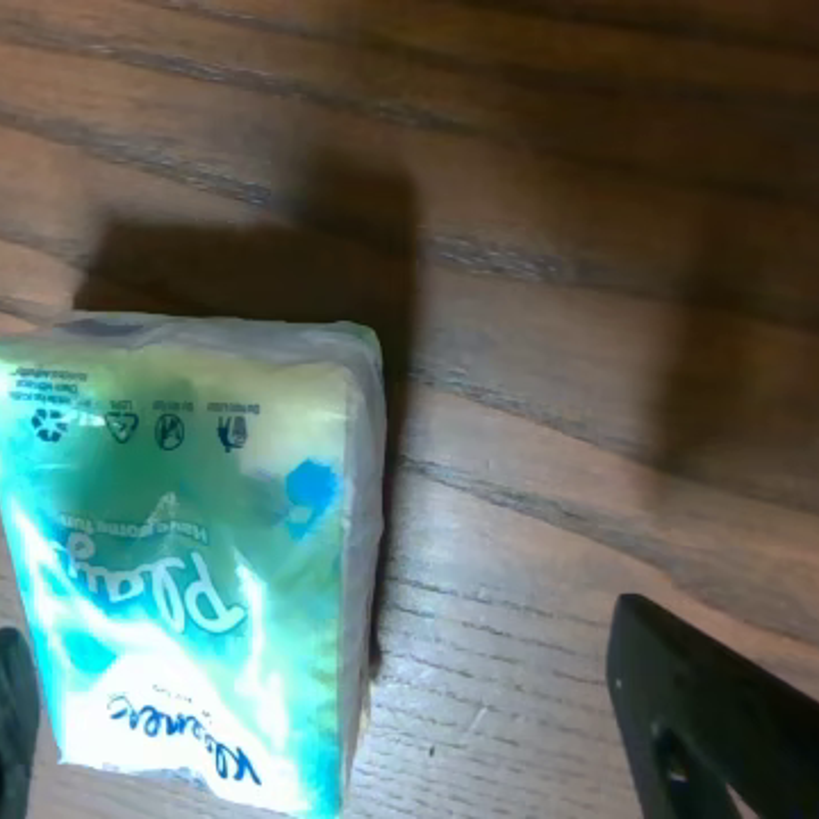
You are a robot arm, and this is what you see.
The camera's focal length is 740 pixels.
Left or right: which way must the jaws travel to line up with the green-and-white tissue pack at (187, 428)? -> left
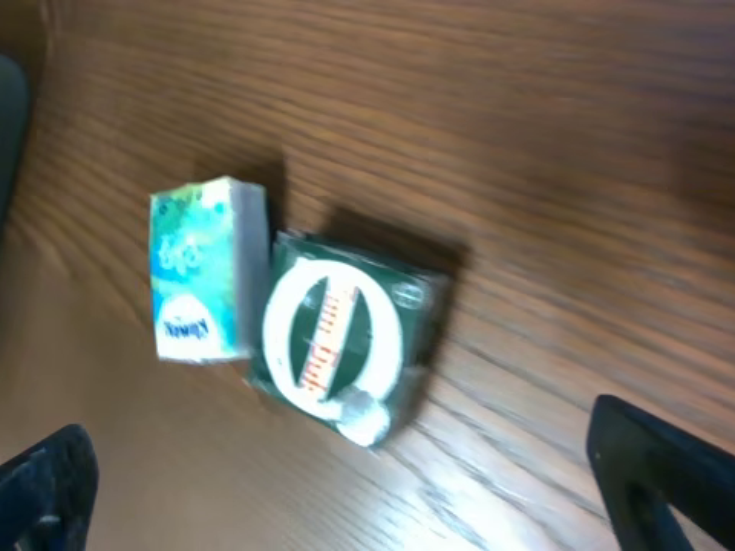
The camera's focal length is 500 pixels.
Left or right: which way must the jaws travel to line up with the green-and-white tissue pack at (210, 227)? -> left
